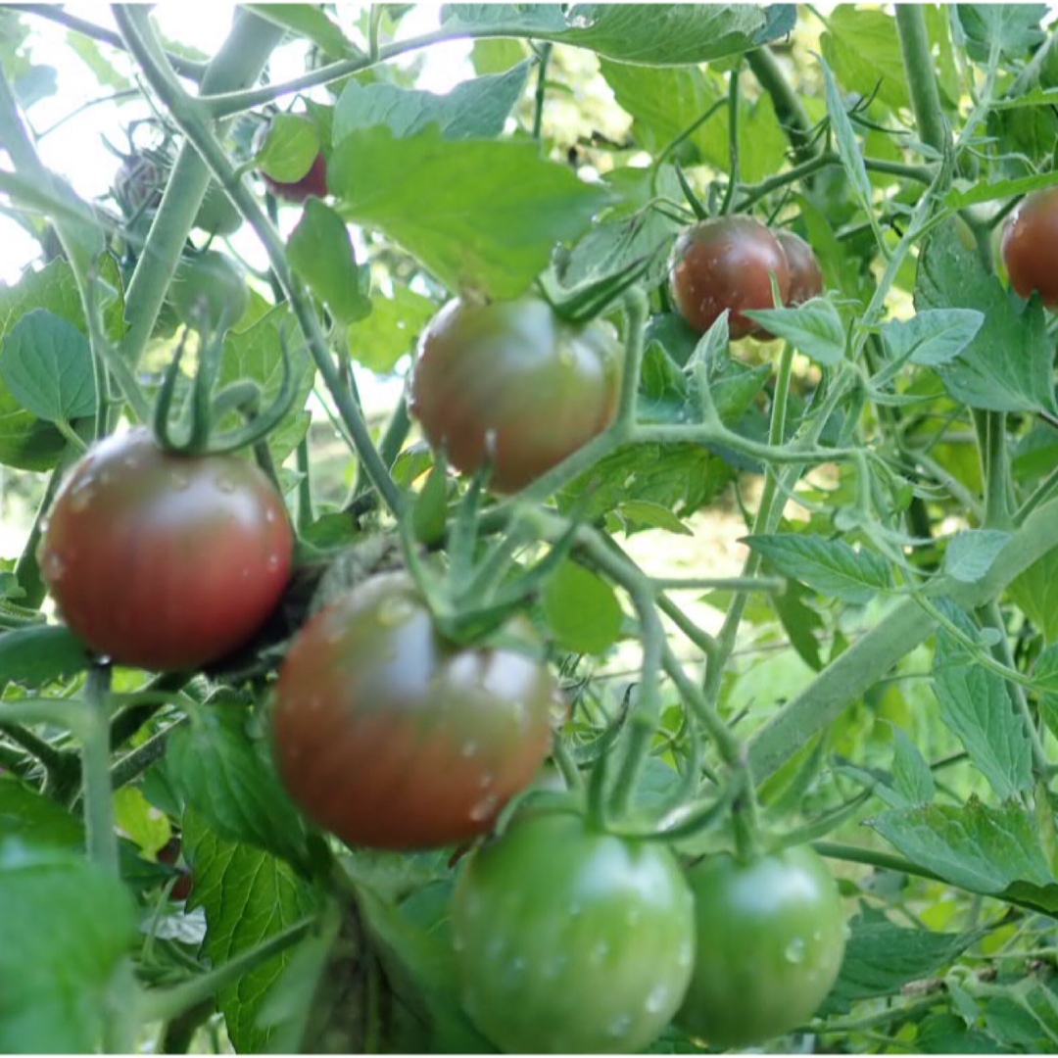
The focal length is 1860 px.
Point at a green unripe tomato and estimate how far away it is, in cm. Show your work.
Location: (570, 938)
Opposite edges: (460, 875), (680, 997)
Span in the image = √((680 - 460)² + (997 - 875)²) = 252 px
Real span ≈ 4.1 cm
Depth = focal length × real span / span in the image = 1860 × 4.1 / 252 = 30.3 cm
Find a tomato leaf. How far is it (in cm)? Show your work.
Location: (463, 204)
Opposite edges: (328, 170), (580, 232)
Span in the image = √((580 - 328)² + (232 - 170)²) = 260 px
Real span ≈ 4.5 cm
Depth = focal length × real span / span in the image = 1860 × 4.5 / 260 = 32.2 cm
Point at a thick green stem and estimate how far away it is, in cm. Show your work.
Location: (188, 160)
Opposite edges: (134, 362), (242, 11)
Span in the image = √((242 - 134)² + (362 - 11)²) = 367 px
Real span ≈ 9.0 cm
Depth = focal length × real span / span in the image = 1860 × 9.0 / 367 = 45.6 cm
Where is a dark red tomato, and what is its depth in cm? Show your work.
Location: (405, 723)
Opposite edges: (279, 676), (536, 769)
Span in the image = √((536 - 279)² + (769 - 676)²) = 273 px
Real span ≈ 4.4 cm
Depth = focal length × real span / span in the image = 1860 × 4.4 / 273 = 30.0 cm
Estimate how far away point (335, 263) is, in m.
0.336
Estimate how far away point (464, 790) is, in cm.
30.0
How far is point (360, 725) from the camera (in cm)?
29.9
